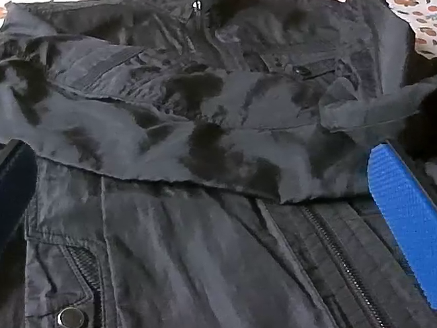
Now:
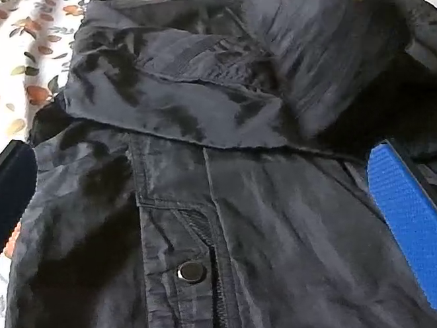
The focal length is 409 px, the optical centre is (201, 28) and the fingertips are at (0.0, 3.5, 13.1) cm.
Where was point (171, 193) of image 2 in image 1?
[60, 227]
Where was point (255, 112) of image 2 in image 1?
[162, 138]
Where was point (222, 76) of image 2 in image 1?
[133, 94]
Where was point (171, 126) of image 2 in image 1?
[70, 151]
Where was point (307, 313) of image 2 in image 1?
out of view
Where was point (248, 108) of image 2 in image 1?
[155, 133]
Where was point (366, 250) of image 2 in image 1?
[268, 307]
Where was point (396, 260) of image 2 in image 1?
[303, 321]
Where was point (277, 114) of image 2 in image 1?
[186, 142]
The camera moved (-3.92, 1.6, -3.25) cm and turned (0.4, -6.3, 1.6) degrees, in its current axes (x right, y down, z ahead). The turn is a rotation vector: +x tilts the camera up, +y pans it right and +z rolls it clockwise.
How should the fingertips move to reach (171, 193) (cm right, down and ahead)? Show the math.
Same point in image 1: (60, 227)
Lens distortion: too large to triangulate
Depth ≈ 26.5 cm
Right of the camera ≈ -2.1 cm
Down from the camera ≈ 11.4 cm
Offset = (right, down, depth) - fingertips = (-2.1, 11.4, 26.5) - (0.0, 3.5, 13.1) = (-2.1, 7.9, 13.4) cm
Between the fingers? no
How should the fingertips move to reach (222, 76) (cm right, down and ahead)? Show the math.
Same point in image 1: (133, 94)
Lens distortion: small
Corrected for the turn = (133, 94) rotated by (-0.4, 6.3, -1.6) degrees = (180, 97)
Disparity in x = 180 - 222 = -42 px
Pixels from centre = 180 - 201 = -21 px
Depth = (focal length × move right - pixels from centre × move ahead) / disparity = (409 × (-3.92) - (-21) × (-3.25)) / (-42) = (-1603.28 - 68.25) / (-42) = -1671.53 / (-42) = 39.8 cm
Right of the camera = (x - centre x) × depth / focal length = (222 - 201) × 39.8 / 409 = 2.0 cm
Down from the camera = (y - centre y) × depth / focal length = (76 - 28) × 39.8 / 409 = 4.7 cm
Offset = (right, down, depth) - fingertips = (2.0, 4.7, 39.8) - (0.0, 3.5, 13.1) = (2.0, 1.2, 26.7) cm
Between the fingers? no
